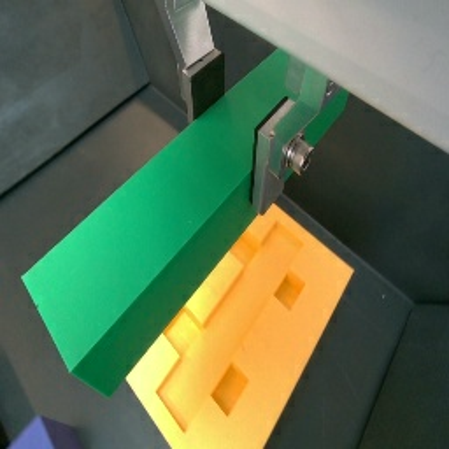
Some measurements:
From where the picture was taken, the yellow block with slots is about 0.28 m away.
